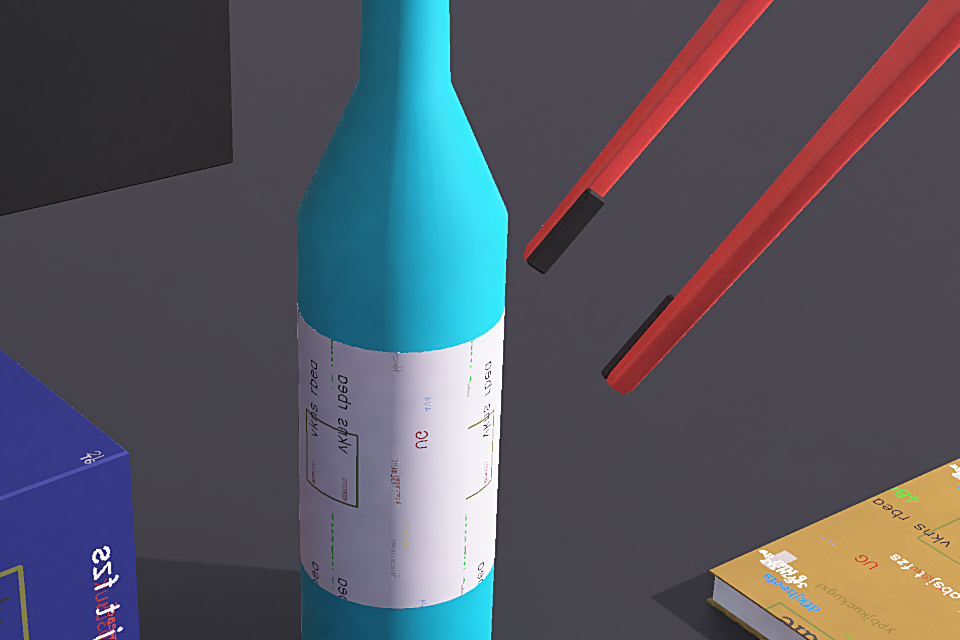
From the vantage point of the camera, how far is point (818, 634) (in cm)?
84.4

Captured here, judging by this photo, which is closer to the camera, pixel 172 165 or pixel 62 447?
pixel 62 447

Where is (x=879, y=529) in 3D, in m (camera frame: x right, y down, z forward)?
(0.169, 0.089, 0.911)

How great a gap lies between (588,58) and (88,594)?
2.760ft

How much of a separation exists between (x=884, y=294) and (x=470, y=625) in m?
0.40

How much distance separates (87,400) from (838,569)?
1.193 ft

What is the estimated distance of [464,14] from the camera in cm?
149.5

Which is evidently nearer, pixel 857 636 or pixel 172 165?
pixel 857 636

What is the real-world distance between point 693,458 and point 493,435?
8.17 inches

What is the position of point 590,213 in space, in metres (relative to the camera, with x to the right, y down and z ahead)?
(0.023, -0.022, 0.450)

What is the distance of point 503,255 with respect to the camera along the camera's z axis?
2.531 ft

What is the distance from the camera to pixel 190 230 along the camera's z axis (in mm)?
1181

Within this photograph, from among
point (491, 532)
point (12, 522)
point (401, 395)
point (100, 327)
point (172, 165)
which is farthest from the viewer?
point (100, 327)

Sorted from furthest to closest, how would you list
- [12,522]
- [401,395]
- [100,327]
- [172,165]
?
1. [100,327]
2. [172,165]
3. [401,395]
4. [12,522]

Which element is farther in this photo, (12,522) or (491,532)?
(491,532)

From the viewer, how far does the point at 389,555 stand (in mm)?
799

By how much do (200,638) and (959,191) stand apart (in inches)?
23.46

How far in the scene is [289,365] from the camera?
1052 mm

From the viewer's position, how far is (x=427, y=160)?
74.0cm

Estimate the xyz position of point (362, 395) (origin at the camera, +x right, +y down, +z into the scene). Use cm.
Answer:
(-4.2, 2.7, 76.9)

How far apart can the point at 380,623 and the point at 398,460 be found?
7.3 centimetres

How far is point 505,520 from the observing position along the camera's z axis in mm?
937

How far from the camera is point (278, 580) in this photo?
892 mm
